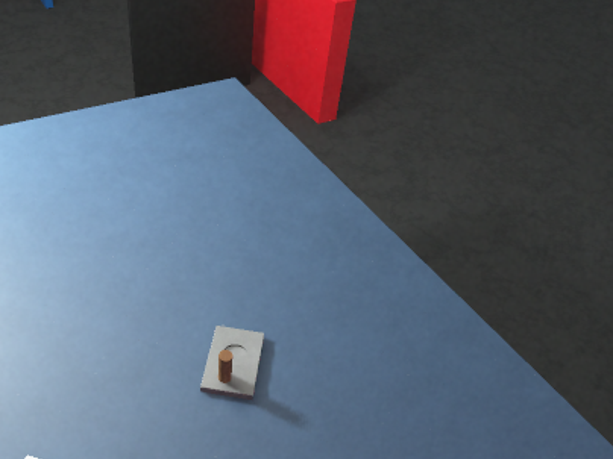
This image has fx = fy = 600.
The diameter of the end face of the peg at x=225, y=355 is 0.016 meters.
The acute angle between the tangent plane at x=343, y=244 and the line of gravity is 90 degrees.
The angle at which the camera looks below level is 41 degrees.
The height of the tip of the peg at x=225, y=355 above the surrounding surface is 0.044 meters.
